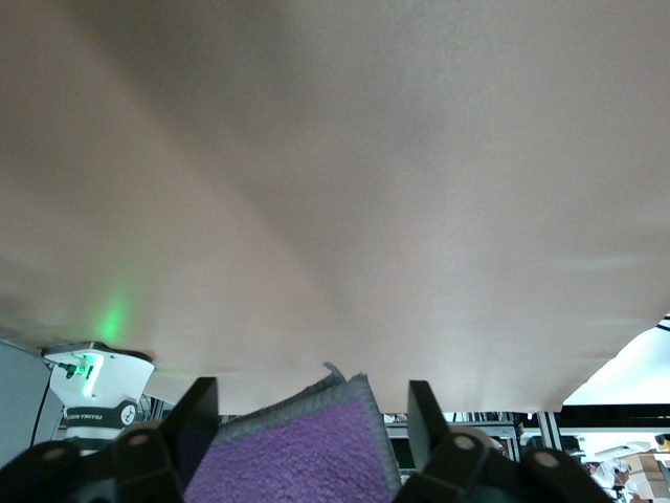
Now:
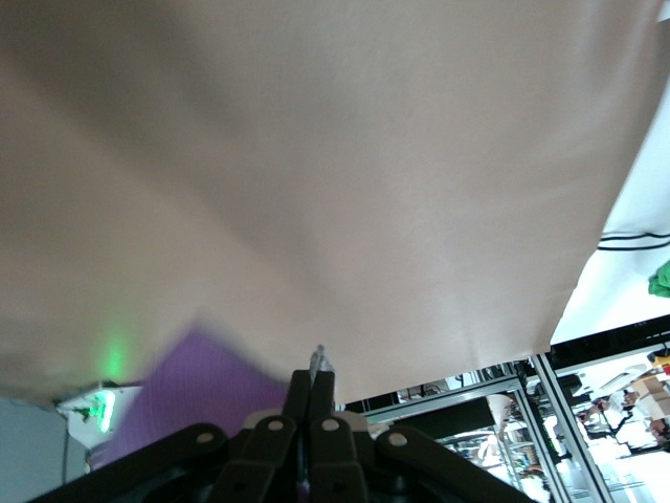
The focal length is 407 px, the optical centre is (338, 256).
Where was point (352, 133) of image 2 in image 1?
[436, 144]
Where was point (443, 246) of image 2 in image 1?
[490, 287]
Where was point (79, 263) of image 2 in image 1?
[94, 220]
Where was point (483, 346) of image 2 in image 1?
[492, 391]
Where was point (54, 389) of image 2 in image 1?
[44, 338]
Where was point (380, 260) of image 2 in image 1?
[418, 287]
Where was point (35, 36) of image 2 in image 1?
out of view
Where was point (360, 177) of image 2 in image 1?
[428, 196]
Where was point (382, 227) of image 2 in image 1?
[433, 254]
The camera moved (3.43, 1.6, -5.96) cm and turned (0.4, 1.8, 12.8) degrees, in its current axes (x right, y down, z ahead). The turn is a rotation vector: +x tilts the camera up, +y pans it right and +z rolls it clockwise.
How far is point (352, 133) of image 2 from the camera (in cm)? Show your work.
Match in image 1: (436, 144)
Lens distortion: small
Corrected for the turn = (436, 144) rotated by (-0.4, -1.8, -12.8) degrees = (396, 130)
Shift in x = 396 - 352 = 44 px
Pixels from centre = 396 - 338 = 58 px
Depth = (focal length * move right - pixels from centre * move ahead) / shift = (407 * 3.43 - 58 * (-5.96)) / 44 = (1396.01 - (-345.68)) / 44 = 1741.69 / 44 = 39.6 cm
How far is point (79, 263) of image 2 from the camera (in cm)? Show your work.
Match in image 1: (94, 220)
Lens distortion: small
Corrected for the turn = (94, 220) rotated by (-0.4, -1.8, -12.8) degrees = (75, 280)
Shift in y = 280 - 263 = 17 px
Pixels from centre = 280 - 256 = 24 px
Depth = (focal length * move down - pixels from centre * move ahead) / shift = (407 * 1.6 - 24 * (-5.96)) / 17 = (651.2 - (-143.04)) / 17 = 794.24 / 17 = 46.7 cm
